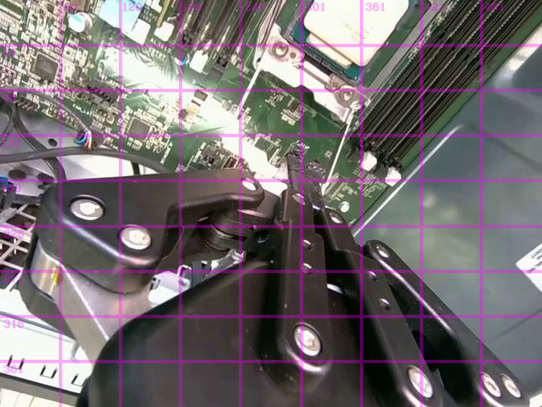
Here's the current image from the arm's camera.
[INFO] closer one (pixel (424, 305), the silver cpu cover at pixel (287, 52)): Pixel (424, 305).
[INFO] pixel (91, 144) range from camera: 19.6 cm.
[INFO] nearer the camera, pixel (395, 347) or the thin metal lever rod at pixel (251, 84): Pixel (395, 347).
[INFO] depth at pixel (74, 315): 6.8 cm.
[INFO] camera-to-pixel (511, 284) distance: 13.7 cm.
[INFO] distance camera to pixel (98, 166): 23.7 cm.
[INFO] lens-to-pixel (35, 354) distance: 19.5 cm.
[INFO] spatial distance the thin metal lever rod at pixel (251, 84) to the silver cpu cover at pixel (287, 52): 2.7 cm.
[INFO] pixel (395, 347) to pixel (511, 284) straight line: 9.8 cm.
